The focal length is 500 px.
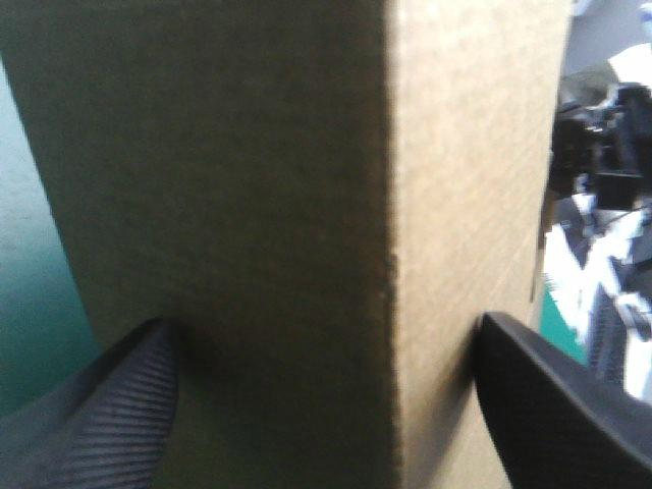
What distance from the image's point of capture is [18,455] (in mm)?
66

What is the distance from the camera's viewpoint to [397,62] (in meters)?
0.07

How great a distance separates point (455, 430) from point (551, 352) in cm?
3.7

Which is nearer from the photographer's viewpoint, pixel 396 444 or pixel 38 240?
pixel 396 444

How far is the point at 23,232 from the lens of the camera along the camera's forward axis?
0.998 ft

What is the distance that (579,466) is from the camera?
0.08m

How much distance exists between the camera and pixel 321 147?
76 millimetres

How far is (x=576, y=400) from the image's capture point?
79 mm

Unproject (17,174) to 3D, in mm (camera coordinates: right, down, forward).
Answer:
(-185, -27, 311)

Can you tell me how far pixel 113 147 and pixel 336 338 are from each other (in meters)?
0.06

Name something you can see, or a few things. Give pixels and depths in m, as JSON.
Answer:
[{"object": "box", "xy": [307, 204], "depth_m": 0.082}]

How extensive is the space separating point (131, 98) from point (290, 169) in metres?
0.04

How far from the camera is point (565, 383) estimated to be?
3.33 inches

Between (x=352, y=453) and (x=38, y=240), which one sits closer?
(x=352, y=453)

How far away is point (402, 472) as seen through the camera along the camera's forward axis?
0.09 m

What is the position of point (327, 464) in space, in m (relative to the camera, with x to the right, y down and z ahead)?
(0.001, 0.050, 0.103)

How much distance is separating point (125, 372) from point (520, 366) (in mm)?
73

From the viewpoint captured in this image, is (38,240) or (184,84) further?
(38,240)
